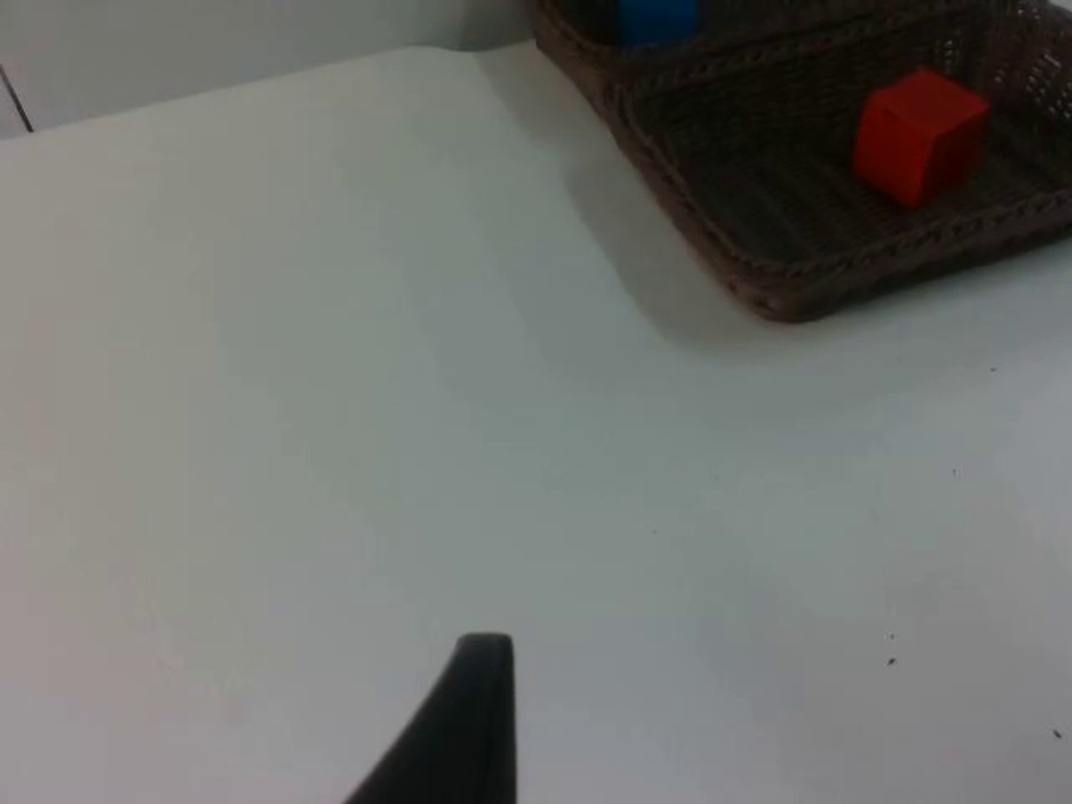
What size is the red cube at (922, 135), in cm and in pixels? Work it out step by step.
Physical size ≈ 6.8 cm
Endpoints: (893, 194), (950, 80)
Apparent size = √((950 - 893)² + (194 - 80)²) = 127 px
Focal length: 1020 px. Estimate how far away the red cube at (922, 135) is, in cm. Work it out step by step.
Depth = focal length × physical size / apparent size = 1020 × 6.8 / 127 = 54.6 cm
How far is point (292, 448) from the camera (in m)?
0.512
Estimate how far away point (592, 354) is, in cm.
54.5
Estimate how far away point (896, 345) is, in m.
0.539
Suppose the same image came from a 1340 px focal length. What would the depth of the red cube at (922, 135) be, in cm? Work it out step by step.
Depth = focal length × physical size / apparent size = 1340 × 6.8 / 127 = 71.7 cm
